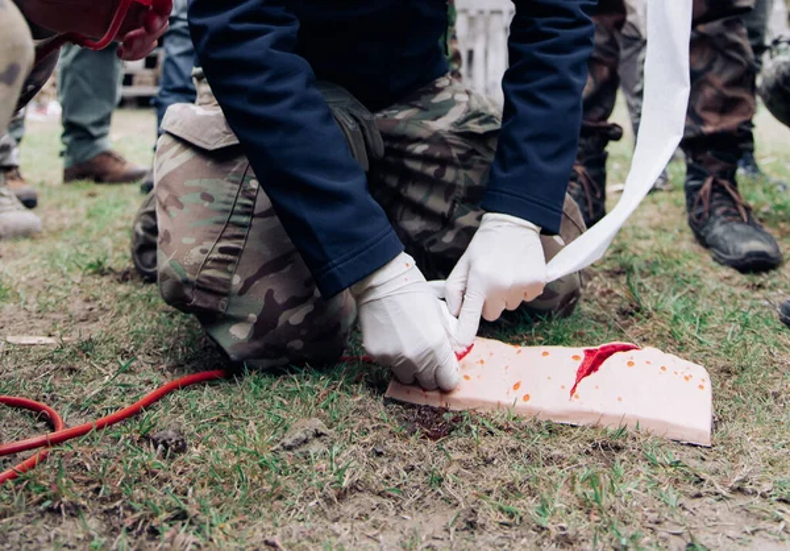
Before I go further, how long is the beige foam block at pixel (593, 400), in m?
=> 0.42 m.
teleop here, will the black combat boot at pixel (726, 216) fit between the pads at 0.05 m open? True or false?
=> False.
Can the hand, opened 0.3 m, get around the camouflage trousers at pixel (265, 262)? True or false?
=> False.
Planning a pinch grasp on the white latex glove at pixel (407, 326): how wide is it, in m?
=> 0.12 m.
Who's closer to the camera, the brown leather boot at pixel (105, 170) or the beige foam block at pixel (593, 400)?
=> The beige foam block.
